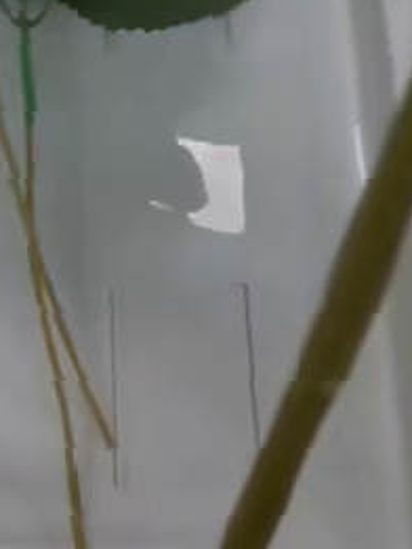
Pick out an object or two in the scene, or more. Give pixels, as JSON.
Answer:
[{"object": "long tan stem", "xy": [406, 188]}]

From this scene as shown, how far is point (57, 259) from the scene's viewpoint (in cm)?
31.9

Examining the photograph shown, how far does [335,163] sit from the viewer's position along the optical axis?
34.4 cm

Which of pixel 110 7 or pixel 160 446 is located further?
pixel 110 7

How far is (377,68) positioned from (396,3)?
0.083 feet

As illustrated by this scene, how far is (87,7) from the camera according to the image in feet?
1.16

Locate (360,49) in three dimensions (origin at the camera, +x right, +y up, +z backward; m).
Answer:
(0.063, 0.093, -0.355)

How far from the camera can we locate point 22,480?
0.955 feet

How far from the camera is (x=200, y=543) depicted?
291 mm

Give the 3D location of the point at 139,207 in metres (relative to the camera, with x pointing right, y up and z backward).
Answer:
(-0.027, 0.027, -0.329)

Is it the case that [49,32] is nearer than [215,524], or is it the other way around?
[215,524]

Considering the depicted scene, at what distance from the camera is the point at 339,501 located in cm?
30.3

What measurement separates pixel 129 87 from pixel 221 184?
0.06 meters

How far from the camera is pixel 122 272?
0.32 meters

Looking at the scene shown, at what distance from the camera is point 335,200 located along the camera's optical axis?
0.34 m

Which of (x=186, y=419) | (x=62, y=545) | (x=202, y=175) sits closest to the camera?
(x=62, y=545)

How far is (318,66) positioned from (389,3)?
1.45 inches

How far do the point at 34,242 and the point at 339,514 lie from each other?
0.15 meters
